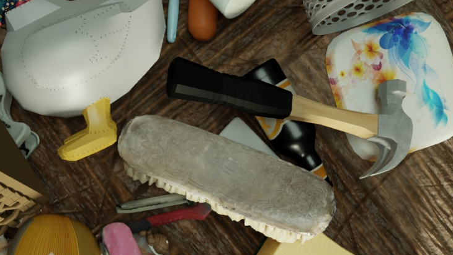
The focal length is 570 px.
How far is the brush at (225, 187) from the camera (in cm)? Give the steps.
Opposite edges: (121, 130), (331, 220)
Real size across the line of sight ≈ 27.3 cm
Apparent size = √((331 - 121)² + (220 - 130)²) = 228 px
Distance = focal length × real size / apparent size = 570 × 27.3 / 228 = 68.2 cm
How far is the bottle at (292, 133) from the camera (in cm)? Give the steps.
Opposite edges: (261, 64), (330, 183)
Real size across the line of sight ≈ 17.8 cm
Apparent size = √((330 - 261)² + (183 - 64)²) = 138 px
Distance = focal length × real size / apparent size = 570 × 17.8 / 138 = 73.5 cm
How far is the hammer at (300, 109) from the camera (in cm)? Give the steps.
Opposite edges: (168, 96), (412, 121)
Real size across the line of sight ≈ 29.5 cm
Apparent size = √((412 - 168)² + (121 - 96)²) = 245 px
Distance = focal length × real size / apparent size = 570 × 29.5 / 245 = 68.6 cm
